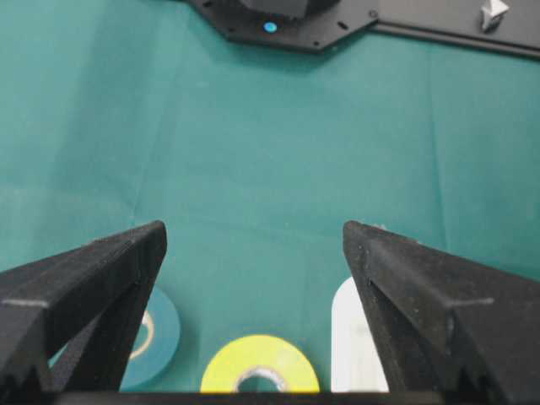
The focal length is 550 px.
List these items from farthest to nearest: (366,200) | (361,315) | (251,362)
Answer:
(366,200) → (361,315) → (251,362)

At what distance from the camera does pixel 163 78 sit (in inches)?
18.35

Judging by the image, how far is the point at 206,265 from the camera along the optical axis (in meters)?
0.39

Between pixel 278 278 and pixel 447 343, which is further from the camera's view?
pixel 278 278

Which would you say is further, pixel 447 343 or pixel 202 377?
pixel 202 377

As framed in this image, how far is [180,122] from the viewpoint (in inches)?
17.52

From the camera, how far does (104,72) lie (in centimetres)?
46.0

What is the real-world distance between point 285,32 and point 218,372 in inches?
11.85

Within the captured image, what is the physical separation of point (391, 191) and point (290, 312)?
0.447 ft

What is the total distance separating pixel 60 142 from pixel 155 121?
7.5 cm

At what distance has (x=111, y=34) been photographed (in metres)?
0.48

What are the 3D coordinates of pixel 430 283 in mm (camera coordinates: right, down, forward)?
(29, 13, 96)

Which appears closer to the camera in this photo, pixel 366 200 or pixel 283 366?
pixel 283 366

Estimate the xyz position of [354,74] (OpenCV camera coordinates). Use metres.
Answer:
(0.081, -0.124, 0.502)

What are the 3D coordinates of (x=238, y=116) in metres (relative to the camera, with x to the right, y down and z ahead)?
(-0.023, -0.078, 0.457)

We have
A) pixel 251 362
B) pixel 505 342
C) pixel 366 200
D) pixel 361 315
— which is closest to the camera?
pixel 505 342

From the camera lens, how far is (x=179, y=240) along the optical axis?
15.45 inches

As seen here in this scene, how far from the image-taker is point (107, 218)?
39.3 cm

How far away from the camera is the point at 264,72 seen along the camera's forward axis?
0.49 meters

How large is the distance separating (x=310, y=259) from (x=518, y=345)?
1.059ft

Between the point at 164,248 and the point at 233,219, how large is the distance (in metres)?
0.25

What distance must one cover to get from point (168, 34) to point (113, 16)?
0.172ft

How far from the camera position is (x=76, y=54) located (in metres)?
0.47
